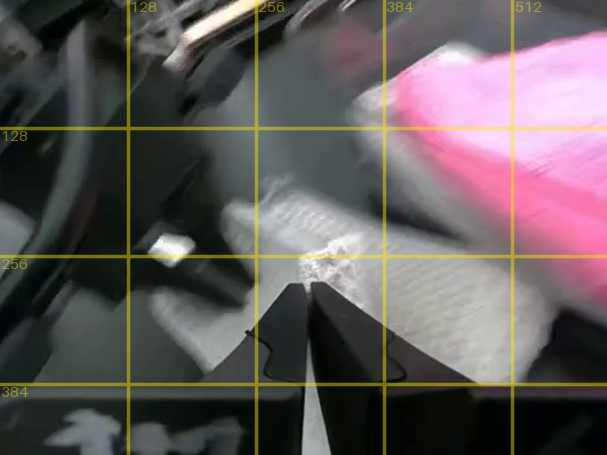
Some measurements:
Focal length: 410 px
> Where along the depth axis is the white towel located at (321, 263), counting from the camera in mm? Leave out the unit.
233
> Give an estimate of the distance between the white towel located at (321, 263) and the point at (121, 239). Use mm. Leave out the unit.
109
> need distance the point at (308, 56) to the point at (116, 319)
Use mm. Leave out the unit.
297
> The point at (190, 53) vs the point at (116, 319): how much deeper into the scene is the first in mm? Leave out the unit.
186
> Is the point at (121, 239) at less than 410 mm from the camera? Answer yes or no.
yes
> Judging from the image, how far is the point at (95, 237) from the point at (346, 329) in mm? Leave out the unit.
132
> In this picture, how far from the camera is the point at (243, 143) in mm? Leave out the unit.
342
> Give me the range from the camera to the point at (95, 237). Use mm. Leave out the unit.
167
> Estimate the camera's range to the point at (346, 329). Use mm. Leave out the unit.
77
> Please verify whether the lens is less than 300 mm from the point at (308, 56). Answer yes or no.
no
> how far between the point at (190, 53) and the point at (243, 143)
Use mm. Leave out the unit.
177
